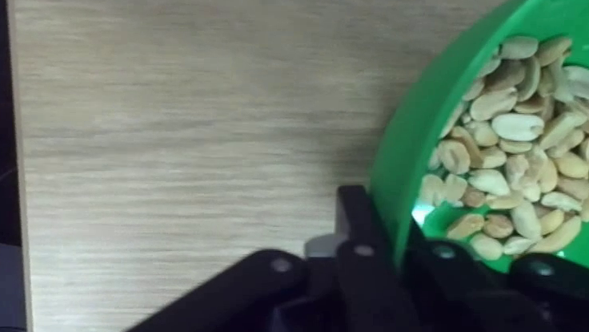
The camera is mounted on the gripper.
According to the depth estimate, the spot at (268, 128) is 21 centimetres from the camera.
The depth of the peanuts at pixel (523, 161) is 20 centimetres.
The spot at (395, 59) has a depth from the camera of 21 centimetres.
